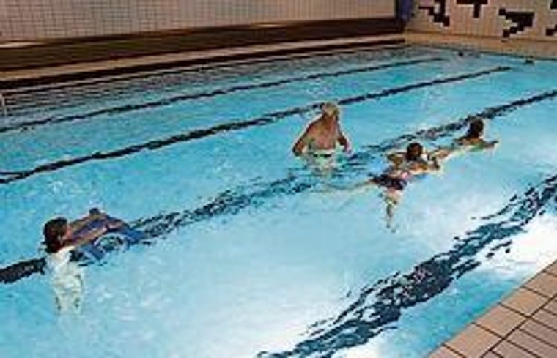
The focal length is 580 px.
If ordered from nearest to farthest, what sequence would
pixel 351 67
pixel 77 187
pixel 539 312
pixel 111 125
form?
1. pixel 539 312
2. pixel 77 187
3. pixel 111 125
4. pixel 351 67

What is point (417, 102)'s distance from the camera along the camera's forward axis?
25.7ft

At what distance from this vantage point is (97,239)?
386 cm

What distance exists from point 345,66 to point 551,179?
537 cm

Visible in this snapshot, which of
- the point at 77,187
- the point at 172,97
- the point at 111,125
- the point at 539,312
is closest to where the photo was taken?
the point at 539,312

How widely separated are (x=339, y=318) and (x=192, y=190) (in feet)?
6.83

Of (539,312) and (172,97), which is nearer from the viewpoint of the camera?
(539,312)

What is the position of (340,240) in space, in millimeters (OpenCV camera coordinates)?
(431, 428, 4059)

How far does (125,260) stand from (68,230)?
407mm

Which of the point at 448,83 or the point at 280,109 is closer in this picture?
the point at 280,109

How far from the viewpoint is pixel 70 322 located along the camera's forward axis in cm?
313

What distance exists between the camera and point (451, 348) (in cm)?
256

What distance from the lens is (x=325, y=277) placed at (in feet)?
11.7

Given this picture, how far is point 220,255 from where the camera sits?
12.6 ft

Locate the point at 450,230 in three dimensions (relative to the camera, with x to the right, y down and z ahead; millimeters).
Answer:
(1233, 373, 4188)

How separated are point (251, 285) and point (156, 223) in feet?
3.48

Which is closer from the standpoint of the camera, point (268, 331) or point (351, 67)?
point (268, 331)

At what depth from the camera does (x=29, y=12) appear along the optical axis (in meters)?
8.55

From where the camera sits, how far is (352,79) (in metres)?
9.08

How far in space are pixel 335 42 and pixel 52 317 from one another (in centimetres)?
1007

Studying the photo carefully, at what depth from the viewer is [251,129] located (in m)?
6.47

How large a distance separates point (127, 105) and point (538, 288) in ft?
18.1

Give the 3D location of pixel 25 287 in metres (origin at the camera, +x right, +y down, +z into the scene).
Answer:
(-1.50, 0.64, 3.45)
